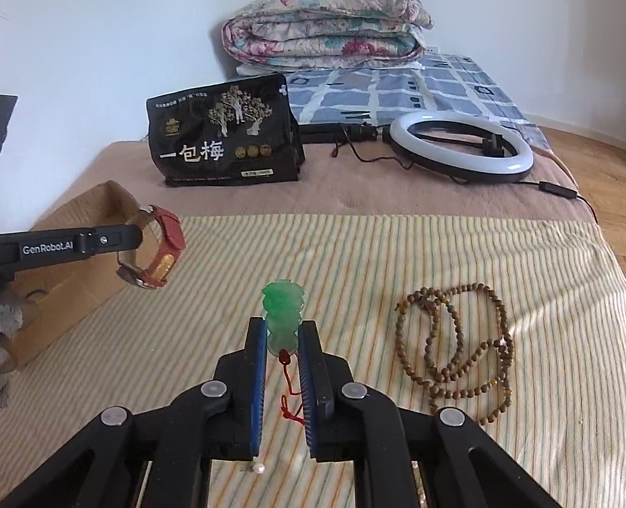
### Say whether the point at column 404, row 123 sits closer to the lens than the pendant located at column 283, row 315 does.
No.

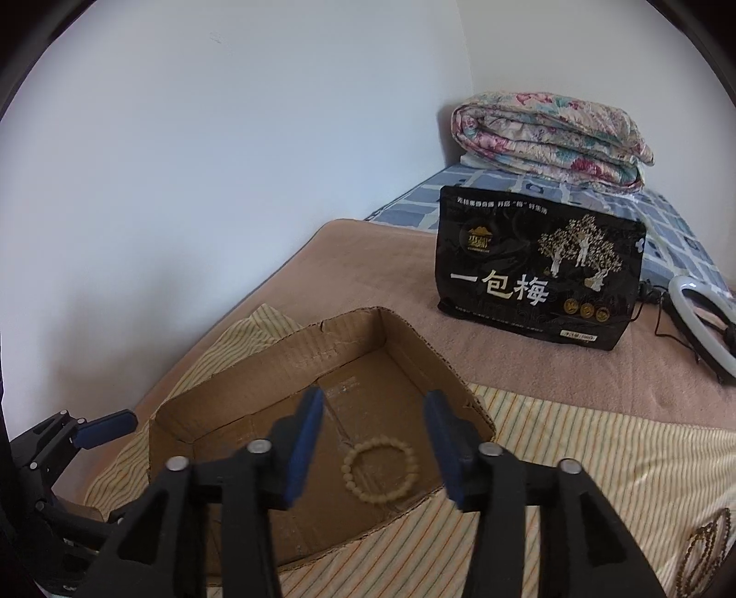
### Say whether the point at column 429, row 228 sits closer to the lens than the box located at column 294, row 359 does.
No.

